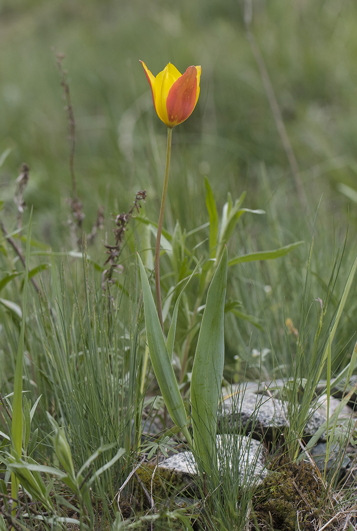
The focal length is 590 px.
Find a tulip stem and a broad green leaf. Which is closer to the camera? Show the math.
Tulip stem: pixel (160, 228), depth: about 40.7 cm
Broad green leaf: pixel (20, 378), depth: about 36.0 cm
Comparison: 36.0 < 40.7
Closer to the camera: broad green leaf
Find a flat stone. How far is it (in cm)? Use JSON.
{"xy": [260, 415], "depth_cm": 48.8}
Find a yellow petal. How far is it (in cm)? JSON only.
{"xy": [164, 90], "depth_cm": 39.7}
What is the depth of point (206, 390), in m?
0.411
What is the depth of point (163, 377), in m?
0.406
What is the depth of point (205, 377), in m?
0.412
